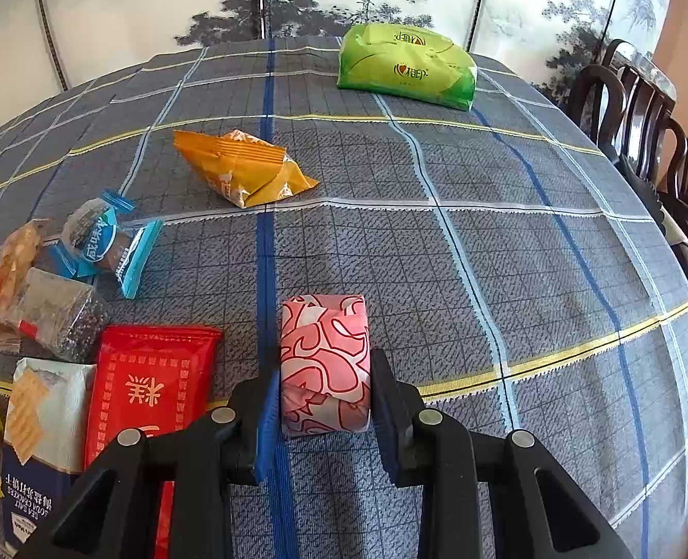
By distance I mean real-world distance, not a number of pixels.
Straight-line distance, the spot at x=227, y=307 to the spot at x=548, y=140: 35.2 cm.
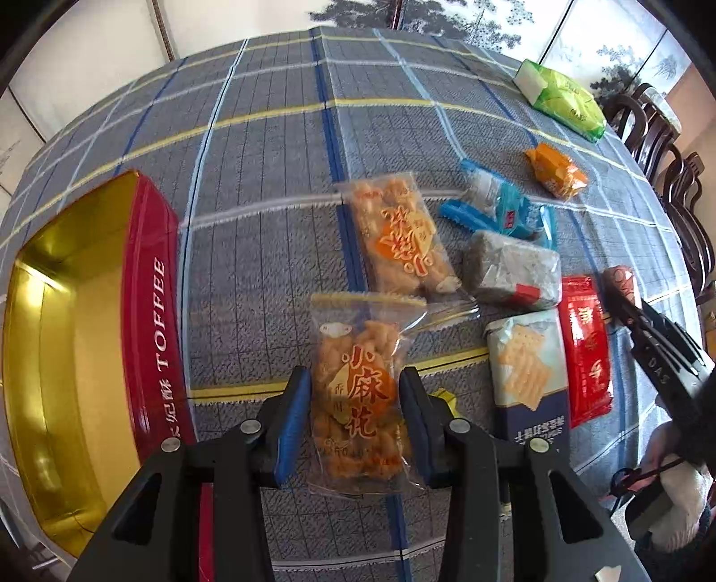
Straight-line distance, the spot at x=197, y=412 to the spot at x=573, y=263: 28.1 cm.
